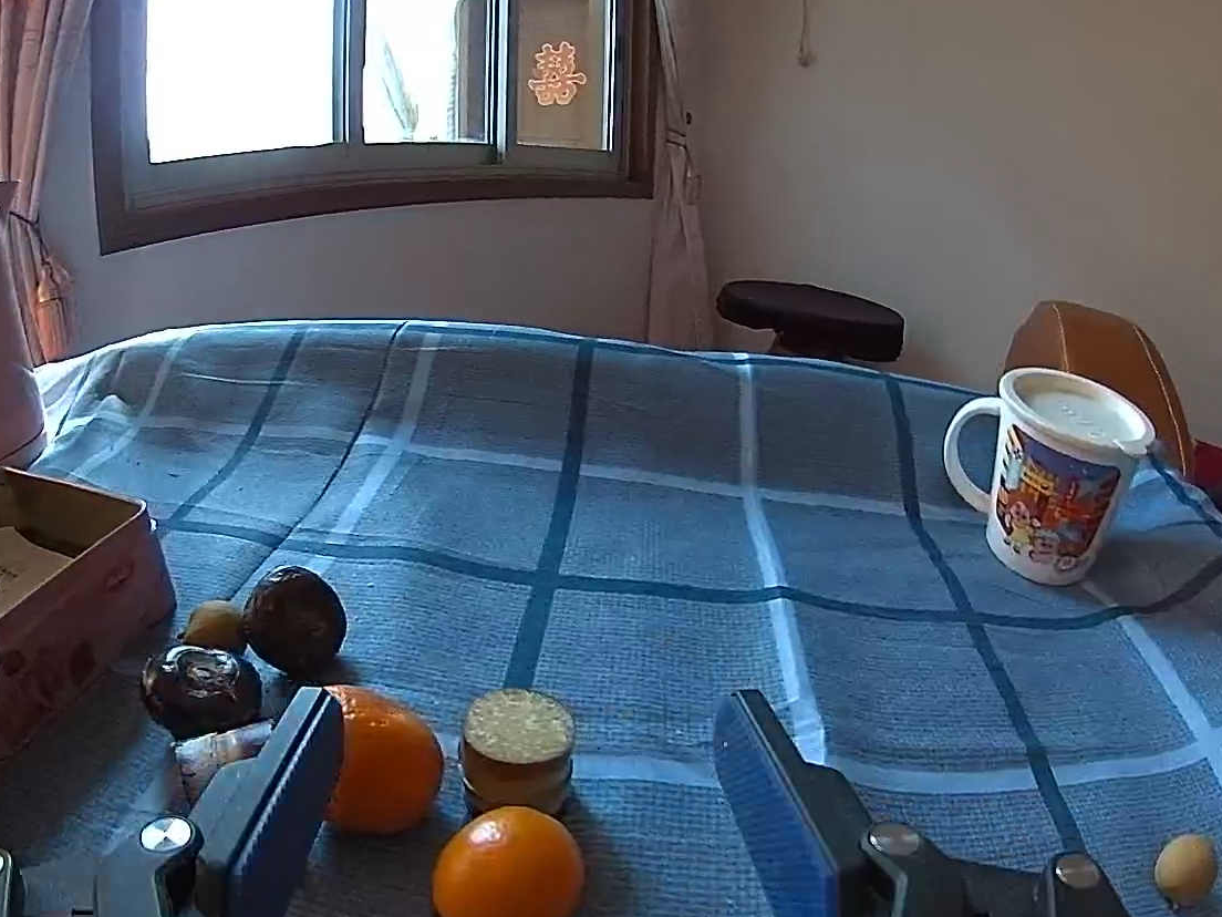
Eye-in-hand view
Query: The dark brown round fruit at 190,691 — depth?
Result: 198mm.
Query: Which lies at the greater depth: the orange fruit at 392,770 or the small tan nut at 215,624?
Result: The small tan nut.
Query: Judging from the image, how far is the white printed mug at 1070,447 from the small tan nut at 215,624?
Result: 396mm.
